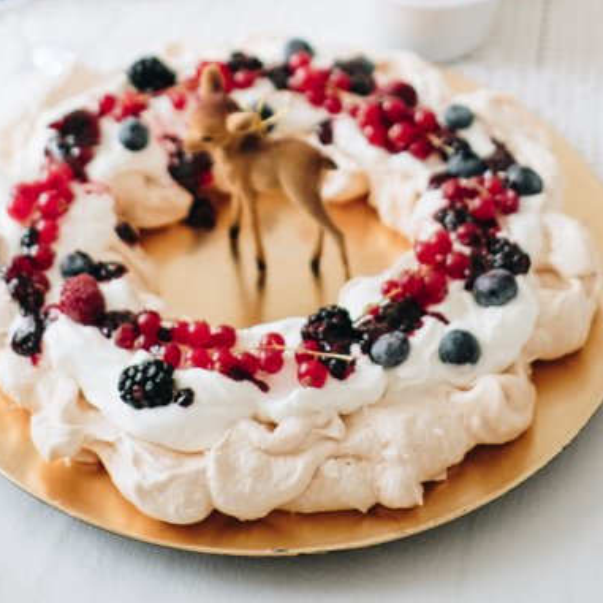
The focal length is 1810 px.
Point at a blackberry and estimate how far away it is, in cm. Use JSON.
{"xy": [146, 385], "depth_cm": 75.8}
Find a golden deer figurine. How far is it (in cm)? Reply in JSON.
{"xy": [260, 165], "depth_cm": 81.1}
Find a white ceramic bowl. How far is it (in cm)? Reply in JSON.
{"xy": [413, 10], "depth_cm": 96.7}
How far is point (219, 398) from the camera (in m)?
0.761
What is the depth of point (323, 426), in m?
0.760
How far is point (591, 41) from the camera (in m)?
1.015
